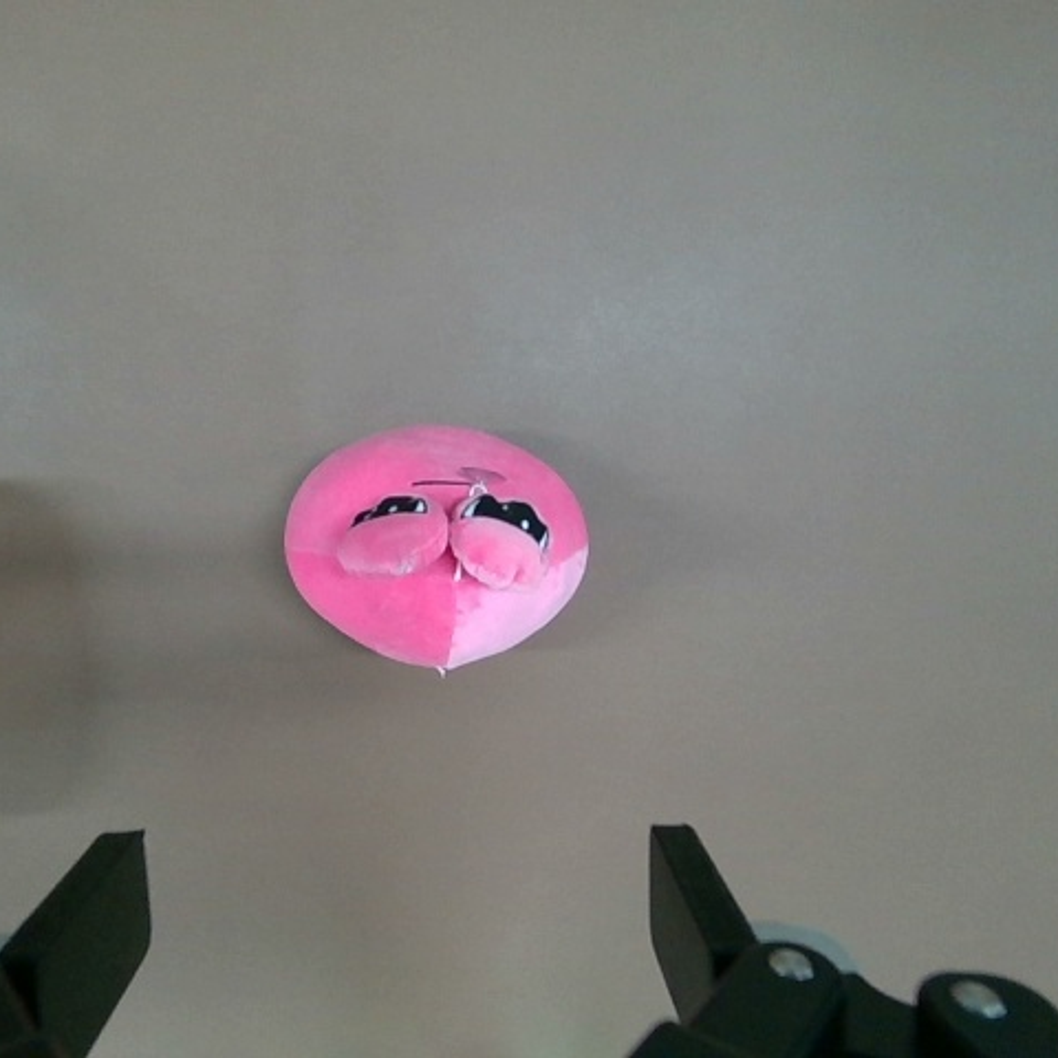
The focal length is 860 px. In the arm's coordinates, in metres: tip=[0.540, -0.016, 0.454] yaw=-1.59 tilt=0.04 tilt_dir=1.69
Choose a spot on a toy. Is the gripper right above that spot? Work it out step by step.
Toy: at (435, 538)
Spot straight below the gripper: (455, 574)
Error right in the picture ≈ -0.008 m
Error up in the picture ≈ 0.024 m
Picture right, in the arm's axes = (cos(yaw), sin(yaw)) = (cos(-1.59), sin(-1.59)) = (-0.019, -1.000)
Picture up, in the arm's axes = (-sin(yaw), cos(yaw)) = (1.000, -0.019)
Move = error right · picture right + error up · picture up = -0.008 · (-0.019, -1.000) + 0.024 · (1.000, -0.019) = (0.024, 0.008) m
Target = tip + move = (0.540, -0.016) + (0.024, 0.008) = (0.564, -0.008) m
Length of the move = √(0.024² + 0.008²) = 0.025 m
Lined up (within 0.02 m)? 0.025 ≥ 0.02, so no
